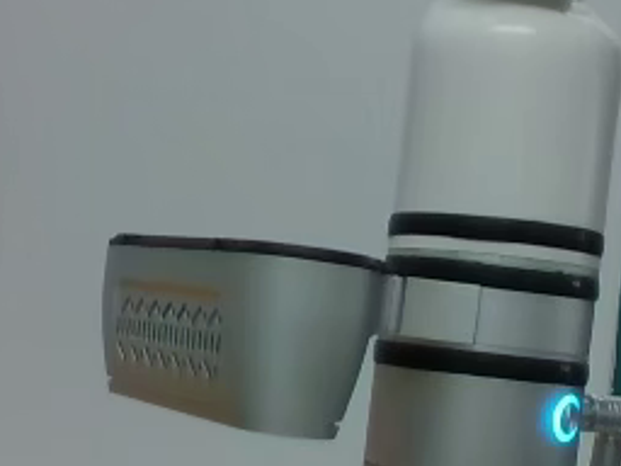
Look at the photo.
Tell me which of pixel (547, 234) and pixel (229, 190) sits nearer to the lens.
Pixel (547, 234).
Compute the depth of pixel (605, 307) in camera coordinates.
~83.1cm.
How far apart, point to point, are pixel (229, 190) and pixel (605, 307)?
~22.3cm.
